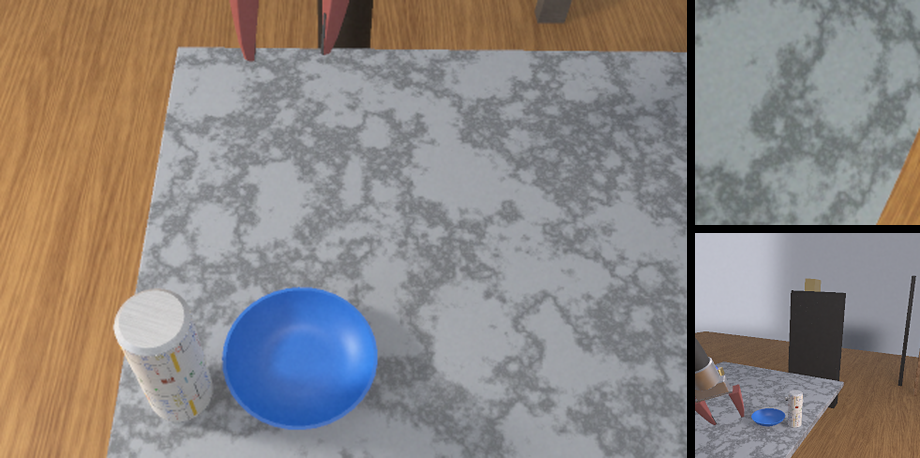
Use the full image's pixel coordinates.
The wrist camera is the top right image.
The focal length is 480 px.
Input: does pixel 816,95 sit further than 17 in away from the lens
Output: no
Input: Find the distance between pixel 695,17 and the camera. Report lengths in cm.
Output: 24.2 cm
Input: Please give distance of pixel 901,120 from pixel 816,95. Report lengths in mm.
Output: 63 mm
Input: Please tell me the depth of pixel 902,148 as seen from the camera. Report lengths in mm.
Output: 305 mm
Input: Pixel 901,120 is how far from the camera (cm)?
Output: 30.4 cm
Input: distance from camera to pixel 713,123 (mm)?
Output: 248 mm
